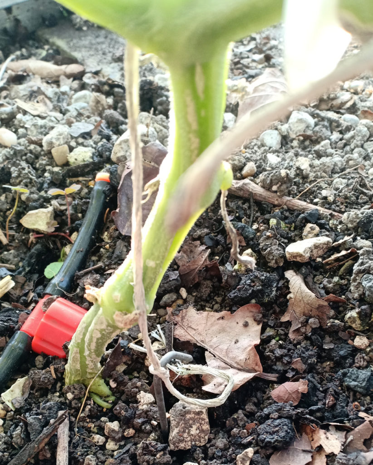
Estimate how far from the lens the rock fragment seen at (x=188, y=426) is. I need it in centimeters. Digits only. 20.4
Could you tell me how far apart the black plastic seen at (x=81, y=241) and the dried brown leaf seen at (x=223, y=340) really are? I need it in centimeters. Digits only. 7.7
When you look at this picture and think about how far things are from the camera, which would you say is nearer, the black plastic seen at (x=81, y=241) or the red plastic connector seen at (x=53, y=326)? red plastic connector
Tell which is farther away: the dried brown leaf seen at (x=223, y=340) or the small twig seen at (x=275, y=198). small twig
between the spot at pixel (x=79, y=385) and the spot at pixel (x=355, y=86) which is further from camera spot at pixel (x=355, y=86)
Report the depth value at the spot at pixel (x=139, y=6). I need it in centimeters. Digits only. 14.6
